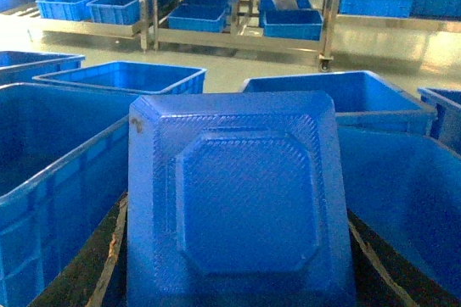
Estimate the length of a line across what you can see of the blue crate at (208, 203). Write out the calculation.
Actual span ≈ 4.3 cm
Endpoints: (129, 204), (343, 202)
Apparent span = √((343 - 129)² + (204 - 202)²) = 214 px
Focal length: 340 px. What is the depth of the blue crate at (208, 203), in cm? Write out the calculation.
Distance = focal length · actual span / apparent span = 340 · 4.3 / 214 = 6.8 cm
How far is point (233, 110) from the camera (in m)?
0.07
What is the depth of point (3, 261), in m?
0.30
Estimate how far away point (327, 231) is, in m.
0.07
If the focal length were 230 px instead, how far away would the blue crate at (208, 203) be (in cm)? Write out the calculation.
Distance = focal length · actual span / apparent span = 230 · 4.3 / 214 = 4.6 cm
